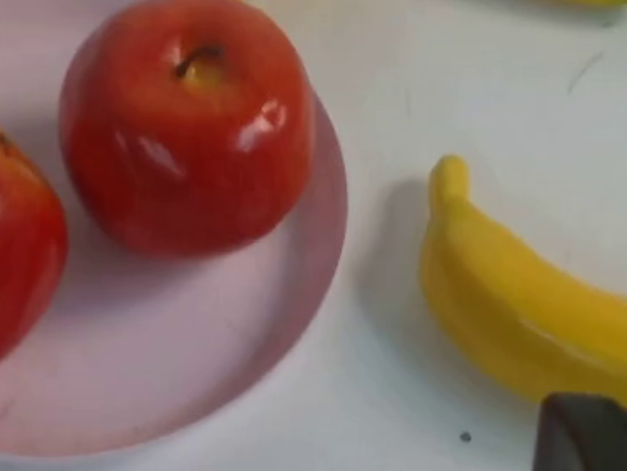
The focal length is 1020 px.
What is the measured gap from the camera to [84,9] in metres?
0.384

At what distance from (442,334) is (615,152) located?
98 millimetres

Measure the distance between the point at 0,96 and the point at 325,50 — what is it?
122mm

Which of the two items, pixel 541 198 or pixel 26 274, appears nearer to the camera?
pixel 26 274

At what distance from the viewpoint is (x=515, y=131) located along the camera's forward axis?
378mm

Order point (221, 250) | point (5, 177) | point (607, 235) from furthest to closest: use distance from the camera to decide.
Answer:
1. point (607, 235)
2. point (221, 250)
3. point (5, 177)

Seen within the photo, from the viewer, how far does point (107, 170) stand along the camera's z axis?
11.36 inches

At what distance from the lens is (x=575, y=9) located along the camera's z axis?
40.8cm

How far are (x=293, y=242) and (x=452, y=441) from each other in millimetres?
83

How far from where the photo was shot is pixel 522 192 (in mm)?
365

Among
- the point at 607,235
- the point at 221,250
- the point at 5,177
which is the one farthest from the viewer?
the point at 607,235

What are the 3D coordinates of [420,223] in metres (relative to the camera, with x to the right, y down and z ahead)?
(0.037, -0.004, 0.357)

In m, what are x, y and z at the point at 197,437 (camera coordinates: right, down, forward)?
(-0.035, 0.062, 0.313)

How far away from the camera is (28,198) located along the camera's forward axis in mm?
270

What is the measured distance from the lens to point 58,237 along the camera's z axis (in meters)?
0.284

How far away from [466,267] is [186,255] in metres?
0.086

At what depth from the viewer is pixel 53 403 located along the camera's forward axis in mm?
312

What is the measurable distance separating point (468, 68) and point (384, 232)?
7.9 centimetres

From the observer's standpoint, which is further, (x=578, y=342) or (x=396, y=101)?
(x=396, y=101)

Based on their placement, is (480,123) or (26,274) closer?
(26,274)

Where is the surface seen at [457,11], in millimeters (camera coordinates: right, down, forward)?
(55, -87, 405)

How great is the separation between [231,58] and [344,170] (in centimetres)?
7.4

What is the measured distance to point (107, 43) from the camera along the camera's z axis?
0.291 metres
